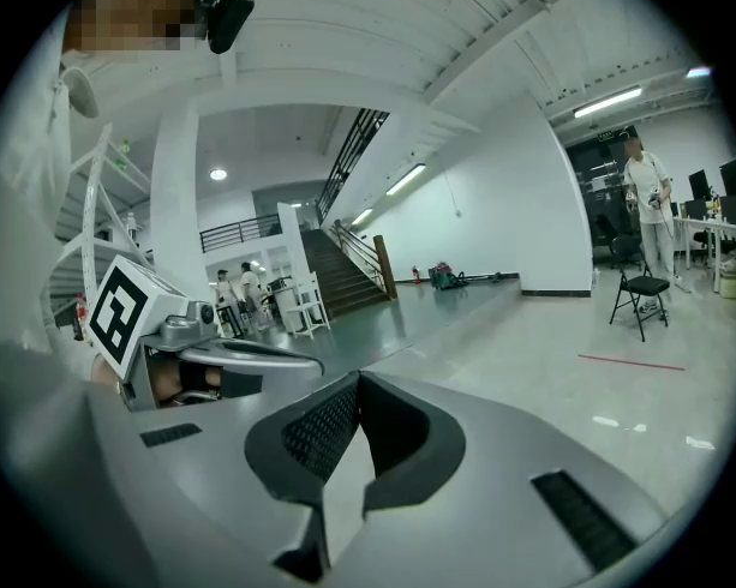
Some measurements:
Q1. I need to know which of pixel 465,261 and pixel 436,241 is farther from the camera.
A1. pixel 436,241

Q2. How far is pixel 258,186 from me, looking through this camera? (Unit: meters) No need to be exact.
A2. 5.4 m

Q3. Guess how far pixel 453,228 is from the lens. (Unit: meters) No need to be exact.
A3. 3.1 m

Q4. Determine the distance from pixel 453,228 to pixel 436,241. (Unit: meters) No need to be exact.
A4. 0.5 m

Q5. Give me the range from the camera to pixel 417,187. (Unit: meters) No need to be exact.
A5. 3.5 m

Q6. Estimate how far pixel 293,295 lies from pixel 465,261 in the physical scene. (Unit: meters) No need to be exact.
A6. 3.1 m

